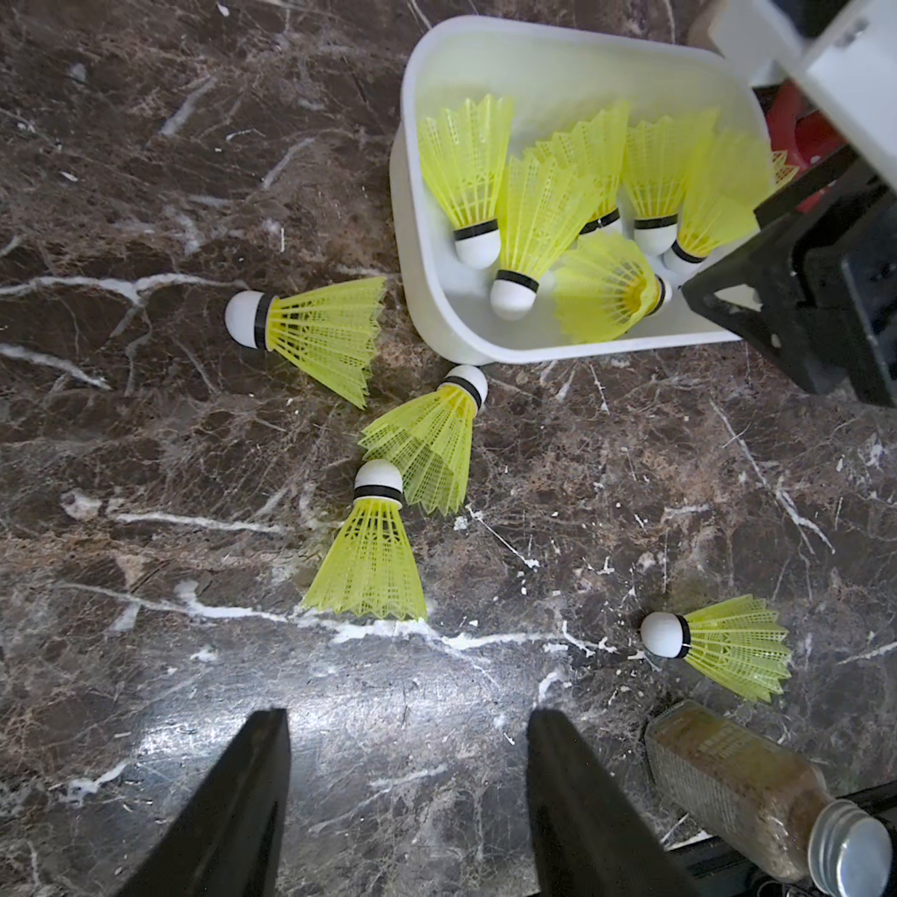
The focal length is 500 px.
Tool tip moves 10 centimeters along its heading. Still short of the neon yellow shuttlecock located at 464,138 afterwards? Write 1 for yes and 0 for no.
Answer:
1
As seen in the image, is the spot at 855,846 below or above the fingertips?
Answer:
In the image, the spot at 855,846 is below the fingertips.
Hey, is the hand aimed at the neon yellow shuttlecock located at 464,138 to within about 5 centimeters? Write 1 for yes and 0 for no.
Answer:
0
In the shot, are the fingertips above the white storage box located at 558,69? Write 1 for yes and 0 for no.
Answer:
0.
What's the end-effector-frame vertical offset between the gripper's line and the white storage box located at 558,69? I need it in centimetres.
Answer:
Looks like 13.7 centimeters up.
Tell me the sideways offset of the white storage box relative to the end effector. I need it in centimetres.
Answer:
Should be 8.4 centimeters to the right.
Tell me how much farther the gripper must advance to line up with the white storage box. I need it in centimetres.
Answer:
Still 26.9 centimeters.
